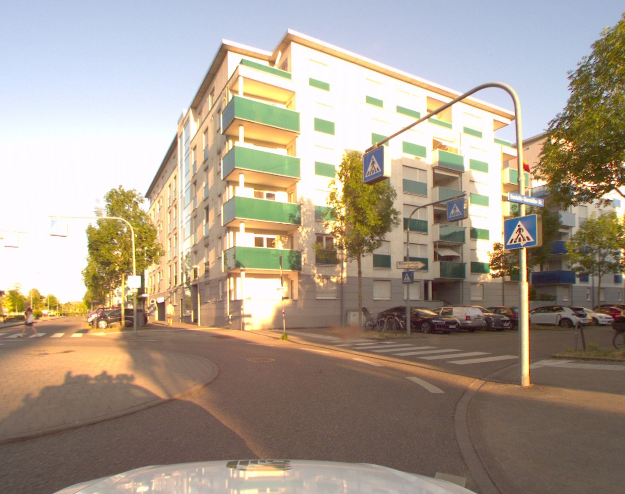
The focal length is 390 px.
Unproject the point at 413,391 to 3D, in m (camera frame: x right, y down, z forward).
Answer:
(1.86, 2.69, 7.43)

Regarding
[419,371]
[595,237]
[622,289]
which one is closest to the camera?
[419,371]

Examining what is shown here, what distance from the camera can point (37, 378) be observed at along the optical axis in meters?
7.42

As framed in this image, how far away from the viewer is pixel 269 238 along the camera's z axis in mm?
25666

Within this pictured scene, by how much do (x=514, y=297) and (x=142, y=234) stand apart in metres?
31.9

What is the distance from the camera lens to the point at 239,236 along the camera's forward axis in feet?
80.2

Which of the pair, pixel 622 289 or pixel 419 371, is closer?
pixel 419 371

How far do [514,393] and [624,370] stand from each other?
12.7 feet

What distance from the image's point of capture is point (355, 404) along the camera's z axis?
20.8ft

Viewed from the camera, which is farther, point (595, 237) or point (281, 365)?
point (595, 237)

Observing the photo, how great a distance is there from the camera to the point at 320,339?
722 inches

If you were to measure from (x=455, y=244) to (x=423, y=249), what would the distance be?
3516 millimetres

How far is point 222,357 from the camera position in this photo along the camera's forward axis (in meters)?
11.5

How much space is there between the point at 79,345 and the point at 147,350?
13.5 ft

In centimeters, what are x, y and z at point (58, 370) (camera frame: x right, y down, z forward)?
(-618, 289, 840)

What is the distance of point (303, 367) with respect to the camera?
32.4 ft

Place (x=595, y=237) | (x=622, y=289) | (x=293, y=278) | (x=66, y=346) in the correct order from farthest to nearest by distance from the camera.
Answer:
(x=622, y=289) → (x=595, y=237) → (x=293, y=278) → (x=66, y=346)

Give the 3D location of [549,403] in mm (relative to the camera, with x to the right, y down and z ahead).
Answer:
(3650, 2446, 6466)

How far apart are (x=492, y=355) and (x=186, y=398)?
422 inches

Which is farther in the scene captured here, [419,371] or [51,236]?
[51,236]

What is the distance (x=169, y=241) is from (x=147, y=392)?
36483 mm

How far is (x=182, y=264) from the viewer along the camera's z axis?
3606cm

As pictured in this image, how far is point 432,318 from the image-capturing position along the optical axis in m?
21.7
